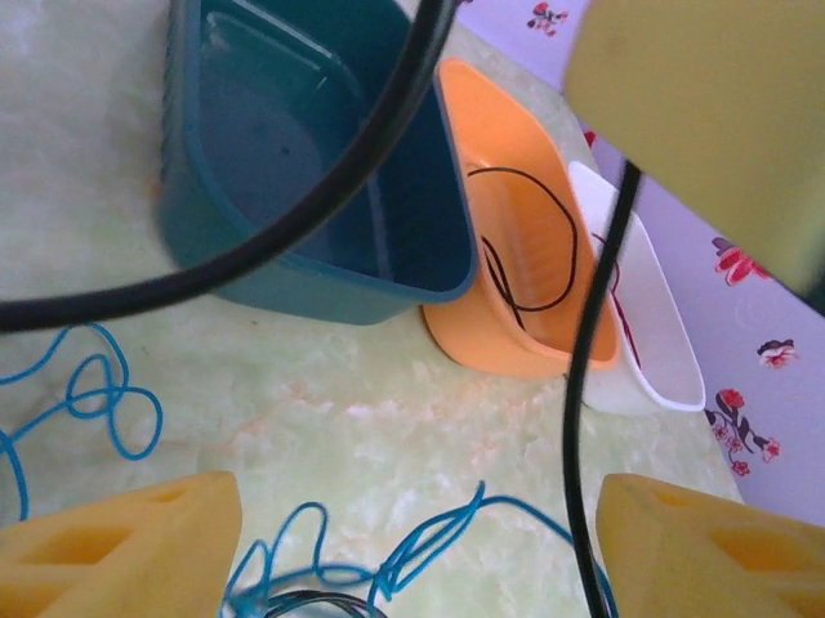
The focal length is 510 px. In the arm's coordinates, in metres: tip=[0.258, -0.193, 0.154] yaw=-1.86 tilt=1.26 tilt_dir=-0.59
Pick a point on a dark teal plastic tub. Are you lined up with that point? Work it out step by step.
Dark teal plastic tub: pixel (273, 80)
Where the gripper would land, going straight down: (418, 466)
Gap right in the image ~ -0.018 m
Gap up in the image ~ 0.275 m
Image right, in the arm's axes = (cos(yaw), sin(yaw)) = (cos(-1.86), sin(-1.86)) = (-0.285, -0.958)
Image up, in the arm's axes = (-sin(yaw), cos(yaw)) = (0.958, -0.285)
Move = gap right * image right + gap up * image up = -0.018 * (-0.285, -0.958) + 0.275 * (0.958, -0.285) = (0.269, -0.061) m
New position = tip + move = (0.258, -0.193) + (0.269, -0.061) = (0.527, -0.254) m
Distance to move = sqrt(0.269**2 + (-0.061)**2) = 0.276 m
Lined up (within 0.02 m)? 0.276 >= 0.02, so no
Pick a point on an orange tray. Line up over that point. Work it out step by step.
Orange tray: pixel (520, 219)
Where the gripper would land, going straight down: (418, 466)
Gap right in the image ~ 0.225 m
Gap up in the image ~ 0.313 m
Image right, in the arm's axes = (cos(yaw), sin(yaw)) = (cos(-1.86), sin(-1.86)) = (-0.285, -0.958)
Image up, in the arm's axes = (-sin(yaw), cos(yaw)) = (0.958, -0.285)
Move = gap right * image right + gap up * image up = 0.225 * (-0.285, -0.958) + 0.313 * (0.958, -0.285) = (0.236, -0.305) m
New position = tip + move = (0.258, -0.193) + (0.236, -0.305) = (0.494, -0.498) m
Distance to move = sqrt(0.236**2 + (-0.305)**2) = 0.386 m
Already lined up (within 0.02 m)? 0.386 >= 0.02, so no
